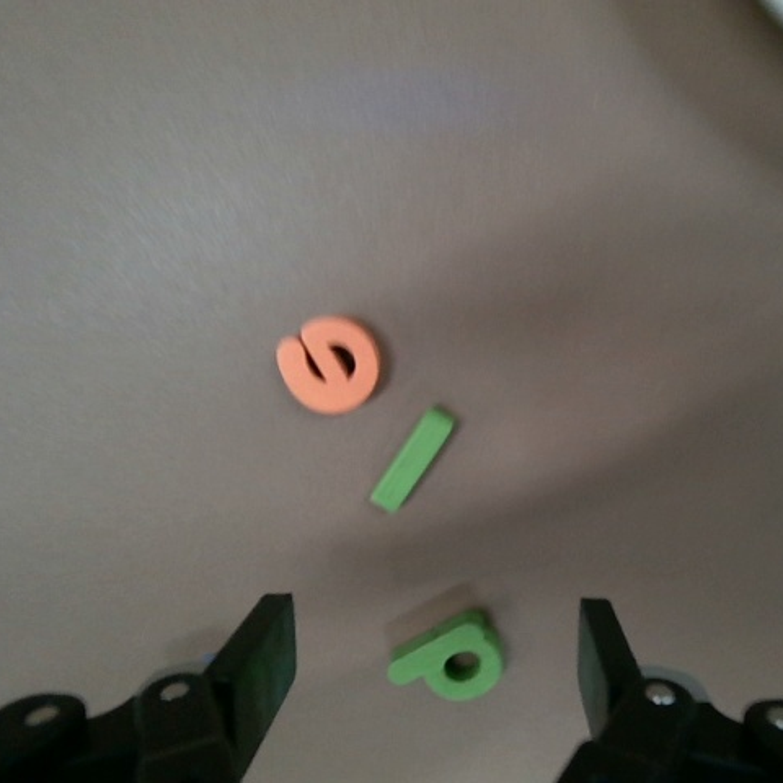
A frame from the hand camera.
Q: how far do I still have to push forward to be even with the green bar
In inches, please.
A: 0.7 in more.
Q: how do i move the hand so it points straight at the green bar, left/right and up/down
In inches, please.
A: Move the gripper 0.1 in to the left and 1.9 in up.
